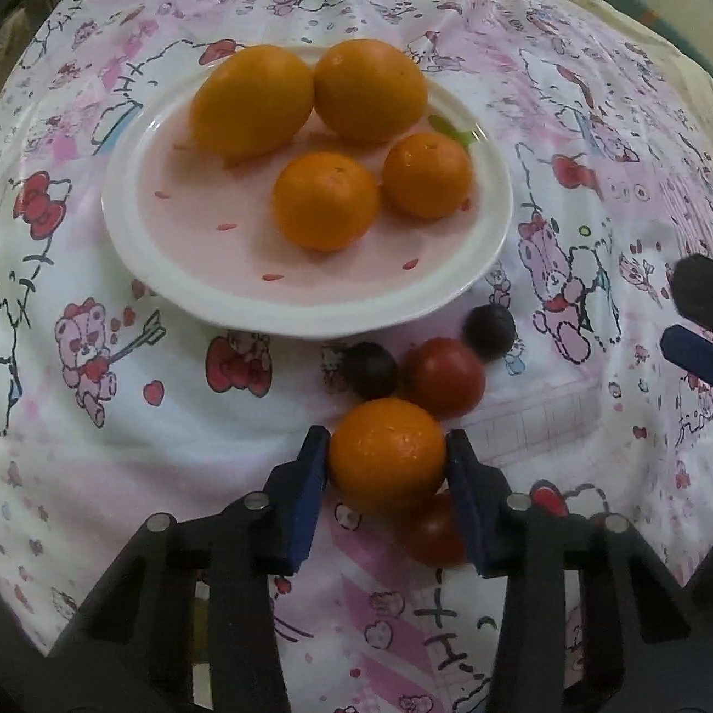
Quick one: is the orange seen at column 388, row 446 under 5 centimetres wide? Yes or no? Yes.
